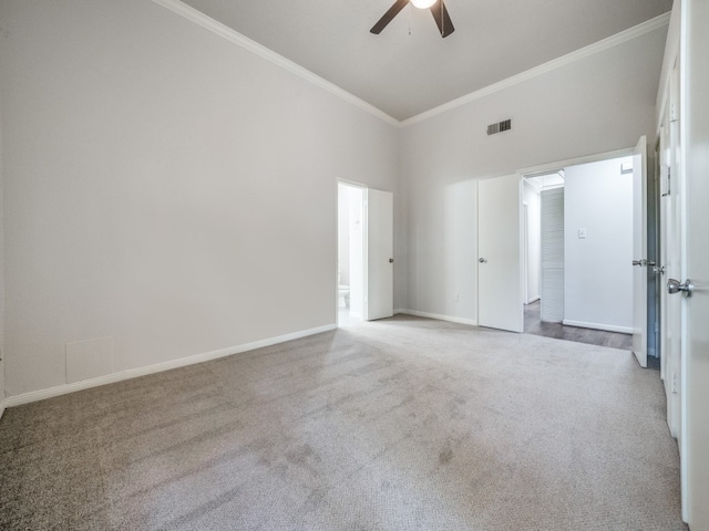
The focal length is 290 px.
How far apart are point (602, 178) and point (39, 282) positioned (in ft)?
20.0

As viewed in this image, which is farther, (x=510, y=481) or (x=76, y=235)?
(x=76, y=235)

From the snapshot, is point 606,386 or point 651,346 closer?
point 606,386

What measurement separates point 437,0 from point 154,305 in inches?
135

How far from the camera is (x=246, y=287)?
3.10m

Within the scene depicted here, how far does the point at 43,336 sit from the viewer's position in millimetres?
2062

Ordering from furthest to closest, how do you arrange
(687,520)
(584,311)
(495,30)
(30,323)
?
(584,311), (495,30), (30,323), (687,520)

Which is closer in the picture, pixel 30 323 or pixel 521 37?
pixel 30 323

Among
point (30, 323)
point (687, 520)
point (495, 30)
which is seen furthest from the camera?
point (495, 30)

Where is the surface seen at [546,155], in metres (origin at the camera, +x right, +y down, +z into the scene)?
(2.32, -1.33, 3.49)

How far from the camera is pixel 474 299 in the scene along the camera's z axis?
13.7ft

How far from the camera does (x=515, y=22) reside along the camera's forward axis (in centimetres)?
279

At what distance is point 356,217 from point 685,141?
3965mm

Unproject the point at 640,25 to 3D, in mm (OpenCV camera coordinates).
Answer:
(2796, -2342, 2818)

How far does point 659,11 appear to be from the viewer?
104 inches

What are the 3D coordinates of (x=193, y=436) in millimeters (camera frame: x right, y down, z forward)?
(-912, 969, 1634)

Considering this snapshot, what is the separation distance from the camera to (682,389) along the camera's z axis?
1.12 m

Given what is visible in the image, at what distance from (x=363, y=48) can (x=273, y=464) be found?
3.82 m

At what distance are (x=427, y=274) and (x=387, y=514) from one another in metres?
3.89

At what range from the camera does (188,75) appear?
269 centimetres

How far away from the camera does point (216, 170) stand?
2.86 meters

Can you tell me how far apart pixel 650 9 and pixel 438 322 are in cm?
392

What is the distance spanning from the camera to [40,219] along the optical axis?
6.70ft
